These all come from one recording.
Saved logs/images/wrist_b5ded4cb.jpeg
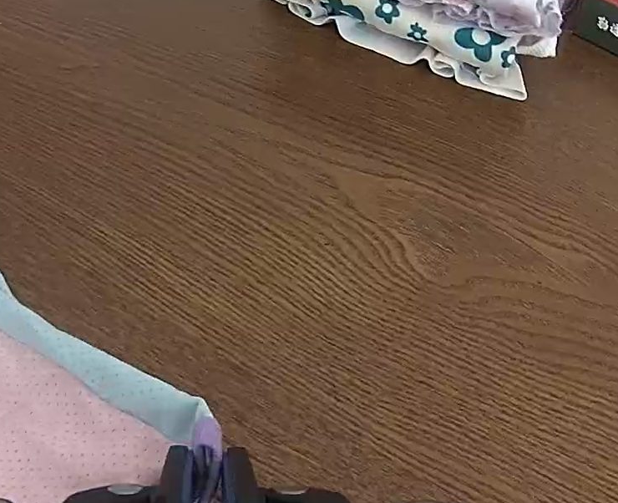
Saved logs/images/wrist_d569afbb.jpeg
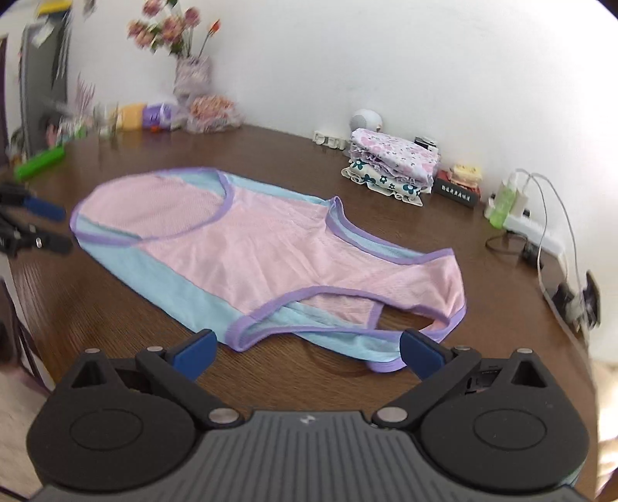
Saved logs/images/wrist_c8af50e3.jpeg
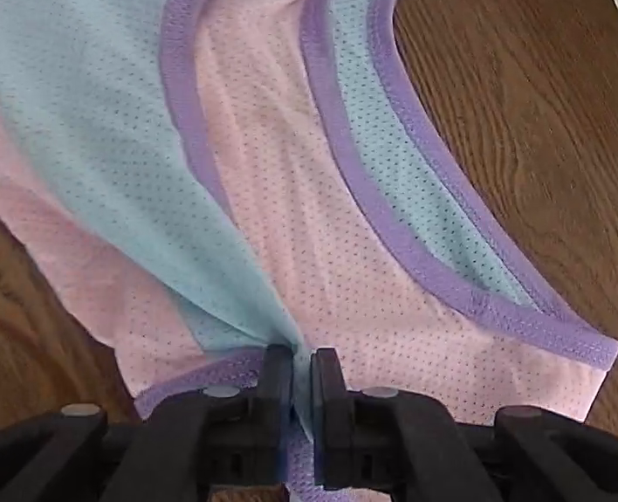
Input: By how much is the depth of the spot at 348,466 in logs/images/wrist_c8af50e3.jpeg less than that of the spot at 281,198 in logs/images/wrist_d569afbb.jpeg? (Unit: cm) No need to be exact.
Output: 34
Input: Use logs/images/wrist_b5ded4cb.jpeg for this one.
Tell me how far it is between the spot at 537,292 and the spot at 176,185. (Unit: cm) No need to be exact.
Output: 15
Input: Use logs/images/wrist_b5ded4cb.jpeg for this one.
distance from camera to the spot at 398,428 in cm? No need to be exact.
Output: 20
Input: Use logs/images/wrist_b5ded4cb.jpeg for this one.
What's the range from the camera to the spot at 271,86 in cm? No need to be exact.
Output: 31
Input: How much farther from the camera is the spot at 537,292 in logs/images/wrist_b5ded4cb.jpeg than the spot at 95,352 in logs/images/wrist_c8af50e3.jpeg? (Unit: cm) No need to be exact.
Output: 6
